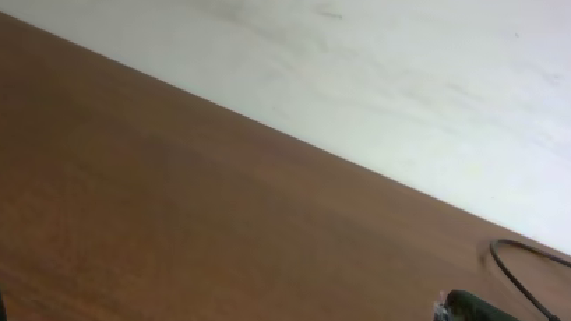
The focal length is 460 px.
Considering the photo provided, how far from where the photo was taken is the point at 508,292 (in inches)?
20.06

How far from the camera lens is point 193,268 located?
35.1cm

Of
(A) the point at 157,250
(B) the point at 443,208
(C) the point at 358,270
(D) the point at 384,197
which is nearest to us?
(A) the point at 157,250

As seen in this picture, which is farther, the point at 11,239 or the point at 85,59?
the point at 85,59

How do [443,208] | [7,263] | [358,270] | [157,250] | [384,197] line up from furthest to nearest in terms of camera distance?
[443,208]
[384,197]
[358,270]
[157,250]
[7,263]

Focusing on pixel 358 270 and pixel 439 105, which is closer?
pixel 358 270

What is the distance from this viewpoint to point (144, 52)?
62.6 cm

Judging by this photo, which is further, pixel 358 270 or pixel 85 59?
pixel 85 59

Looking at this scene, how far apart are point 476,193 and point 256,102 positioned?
32.1 centimetres

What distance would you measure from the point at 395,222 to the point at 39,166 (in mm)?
387

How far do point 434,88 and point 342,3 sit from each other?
6.20 inches

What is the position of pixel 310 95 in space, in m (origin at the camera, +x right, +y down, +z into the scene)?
(0.032, -0.088, 0.618)

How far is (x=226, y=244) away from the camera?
0.392m

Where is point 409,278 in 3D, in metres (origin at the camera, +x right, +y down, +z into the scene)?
(0.119, 0.114, 0.458)

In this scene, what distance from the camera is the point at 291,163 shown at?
0.568 meters

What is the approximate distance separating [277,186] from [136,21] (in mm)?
316

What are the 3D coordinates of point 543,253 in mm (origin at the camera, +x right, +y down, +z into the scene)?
(328, 119, 624)

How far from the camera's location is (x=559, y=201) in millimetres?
629

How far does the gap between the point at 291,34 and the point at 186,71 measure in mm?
157

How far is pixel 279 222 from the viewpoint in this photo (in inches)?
17.80

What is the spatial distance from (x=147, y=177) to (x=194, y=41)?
0.258 meters

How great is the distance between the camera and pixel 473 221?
24.71 inches

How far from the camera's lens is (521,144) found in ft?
1.989
